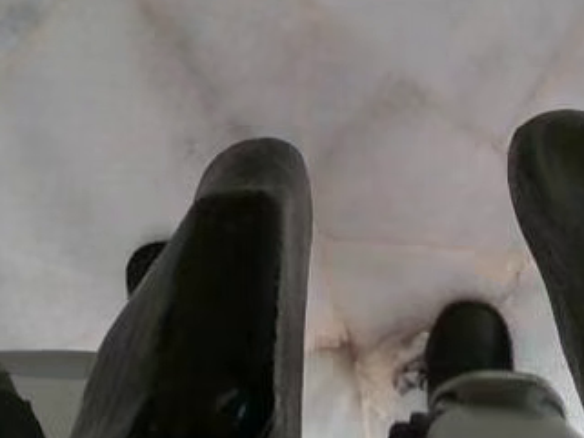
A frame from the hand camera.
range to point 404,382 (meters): 0.652
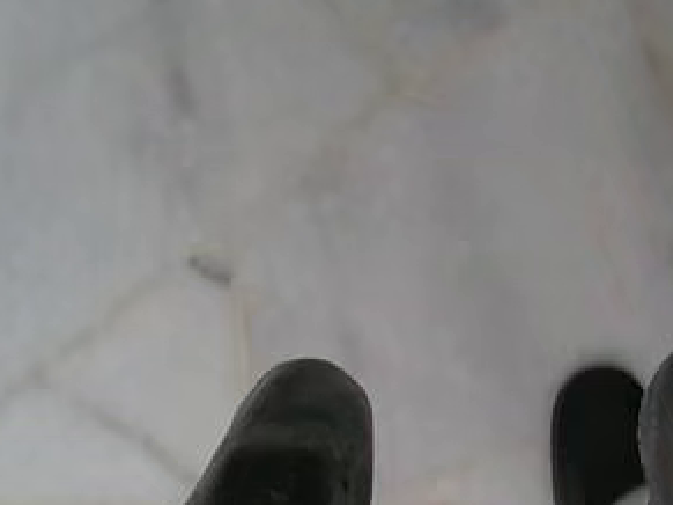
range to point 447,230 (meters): 0.654
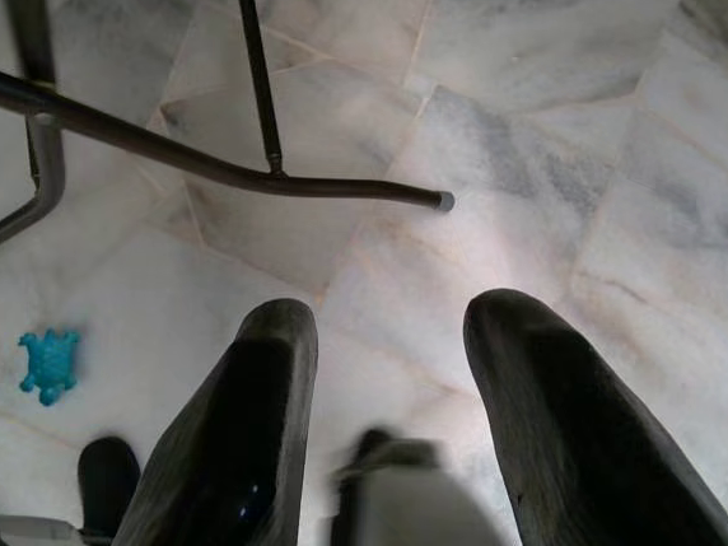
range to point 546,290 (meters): 0.671
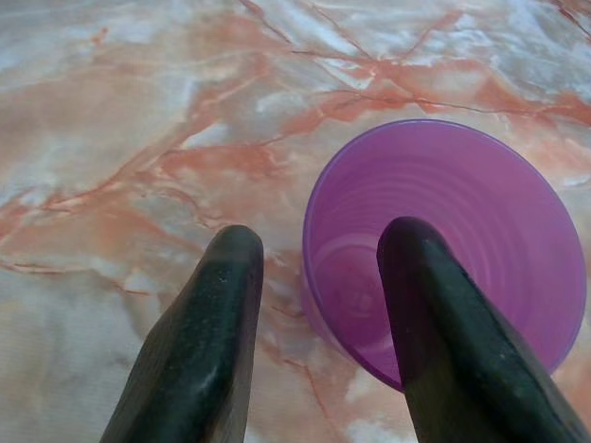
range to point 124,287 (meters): 0.165
